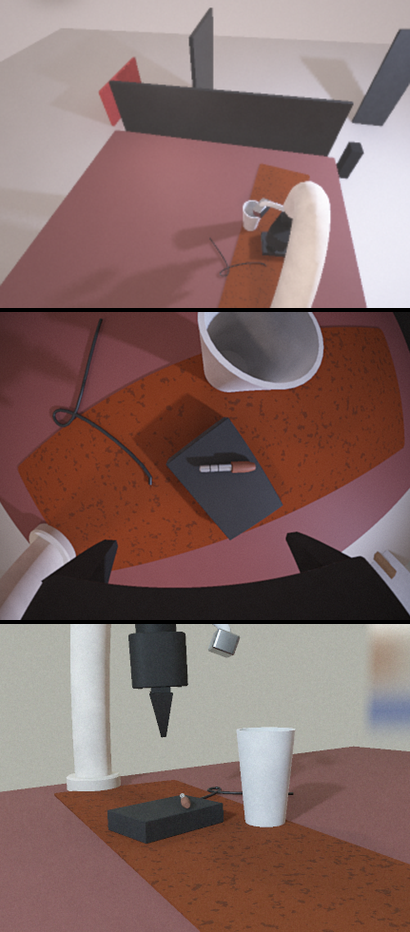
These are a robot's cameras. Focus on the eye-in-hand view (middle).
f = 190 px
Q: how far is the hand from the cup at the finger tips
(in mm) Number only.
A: 156
